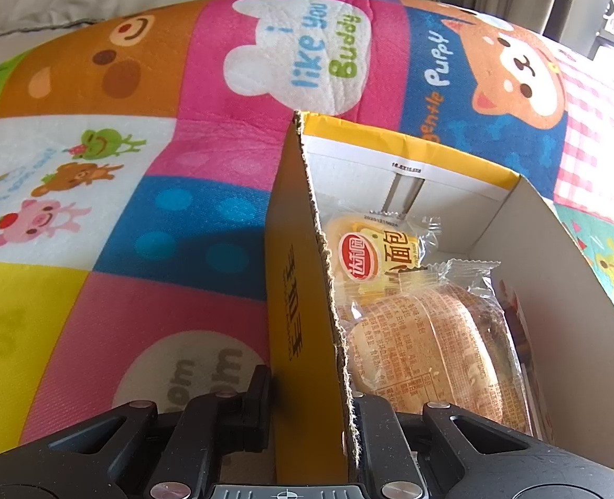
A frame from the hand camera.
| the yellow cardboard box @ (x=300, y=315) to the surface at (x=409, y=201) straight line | 13.9 centimetres. |
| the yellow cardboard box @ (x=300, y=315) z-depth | 11.6 centimetres. |
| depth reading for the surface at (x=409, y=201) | 22.9 centimetres. |
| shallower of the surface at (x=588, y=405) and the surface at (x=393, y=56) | The surface at (x=588, y=405). |
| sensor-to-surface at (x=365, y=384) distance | 12.8 centimetres. |
